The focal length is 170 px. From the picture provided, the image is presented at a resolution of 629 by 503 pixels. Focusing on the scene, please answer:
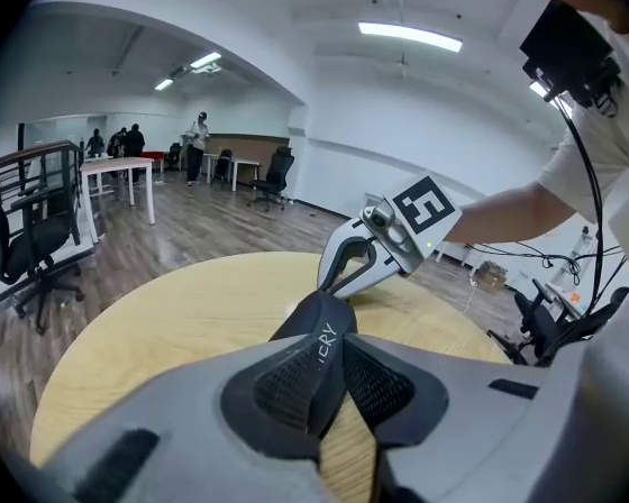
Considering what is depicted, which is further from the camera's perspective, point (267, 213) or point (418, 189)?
point (267, 213)

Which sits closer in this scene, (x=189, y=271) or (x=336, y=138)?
(x=189, y=271)

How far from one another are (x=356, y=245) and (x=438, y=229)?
0.103m

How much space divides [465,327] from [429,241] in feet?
0.709

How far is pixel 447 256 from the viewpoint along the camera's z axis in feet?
9.440

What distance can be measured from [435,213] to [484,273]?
12.562ft

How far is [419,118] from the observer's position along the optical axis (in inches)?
89.91

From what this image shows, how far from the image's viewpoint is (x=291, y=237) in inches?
84.87

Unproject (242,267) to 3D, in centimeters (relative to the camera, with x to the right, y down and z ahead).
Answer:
(-11.2, 2.5, 25.5)

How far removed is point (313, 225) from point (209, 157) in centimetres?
358.9

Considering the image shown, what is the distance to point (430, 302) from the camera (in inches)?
10.72

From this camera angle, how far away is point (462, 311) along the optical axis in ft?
4.821

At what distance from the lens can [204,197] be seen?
2.897m

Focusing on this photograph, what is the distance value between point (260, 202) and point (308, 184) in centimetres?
118.2

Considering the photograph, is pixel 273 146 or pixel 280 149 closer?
pixel 280 149

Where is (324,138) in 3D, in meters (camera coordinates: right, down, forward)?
(0.164, -2.367, 3.170)

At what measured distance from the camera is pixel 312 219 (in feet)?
9.978

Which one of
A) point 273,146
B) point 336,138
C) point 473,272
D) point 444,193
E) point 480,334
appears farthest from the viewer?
point 273,146

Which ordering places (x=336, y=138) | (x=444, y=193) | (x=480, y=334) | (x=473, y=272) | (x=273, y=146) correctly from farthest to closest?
1. (x=273, y=146)
2. (x=336, y=138)
3. (x=473, y=272)
4. (x=480, y=334)
5. (x=444, y=193)

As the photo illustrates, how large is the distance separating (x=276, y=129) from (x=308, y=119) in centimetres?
89.8

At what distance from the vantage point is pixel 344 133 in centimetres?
296.6

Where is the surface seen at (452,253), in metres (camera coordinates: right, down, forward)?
(2.777, 0.033, 2.813)

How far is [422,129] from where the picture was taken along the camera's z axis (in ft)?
7.659
